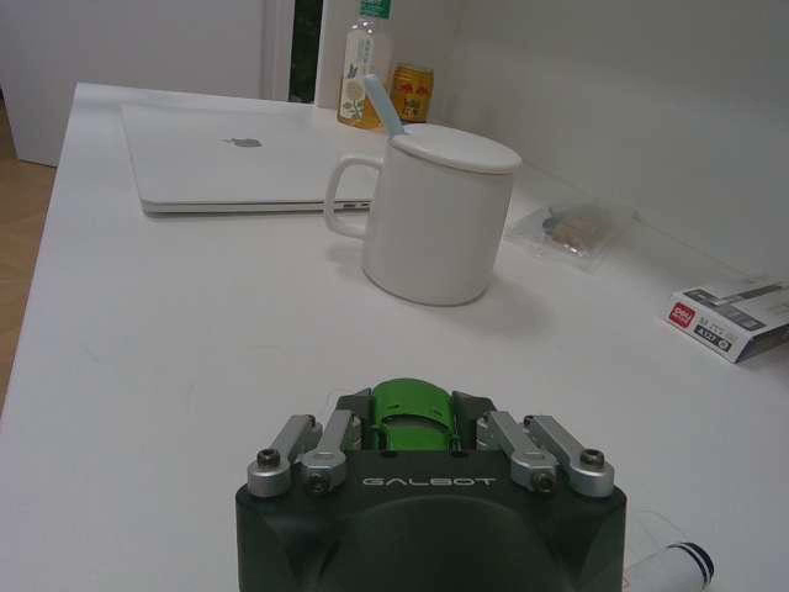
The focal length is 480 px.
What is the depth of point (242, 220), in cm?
37.5
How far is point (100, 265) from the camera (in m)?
0.286
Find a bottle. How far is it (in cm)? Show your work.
Location: (367, 42)
Endpoints: (345, 60), (390, 66)
Size in pixels = sqrt((390 - 345)^2 + (66 - 60)^2) = 45 px
Actual size ≈ 6.5 cm
Distance from the camera = focal length * actual size / size in pixels = 480 * 6.5 / 45 = 69.3 cm
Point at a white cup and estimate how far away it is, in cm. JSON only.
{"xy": [432, 237], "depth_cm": 29.3}
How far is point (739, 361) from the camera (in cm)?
32.2
